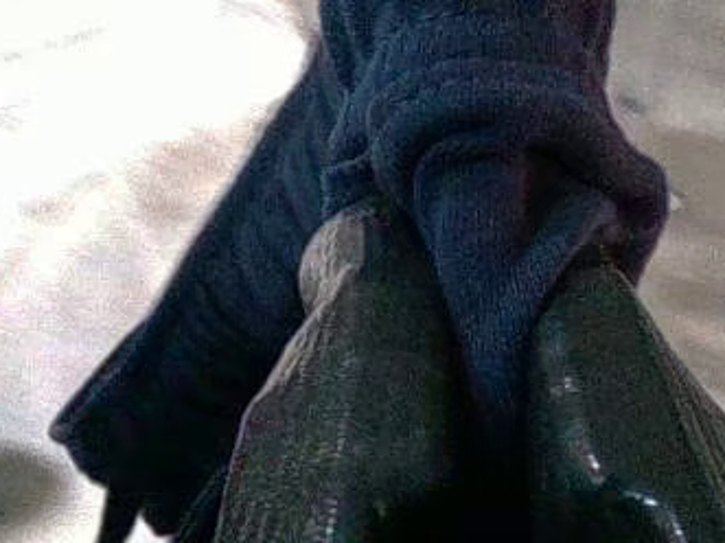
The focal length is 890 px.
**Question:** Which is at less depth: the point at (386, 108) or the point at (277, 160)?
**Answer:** point at (386, 108)

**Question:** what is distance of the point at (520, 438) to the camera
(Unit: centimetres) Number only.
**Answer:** 6.5

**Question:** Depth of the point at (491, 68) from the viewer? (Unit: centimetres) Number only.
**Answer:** 8.0

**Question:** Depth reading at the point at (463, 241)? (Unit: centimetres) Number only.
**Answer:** 7.1

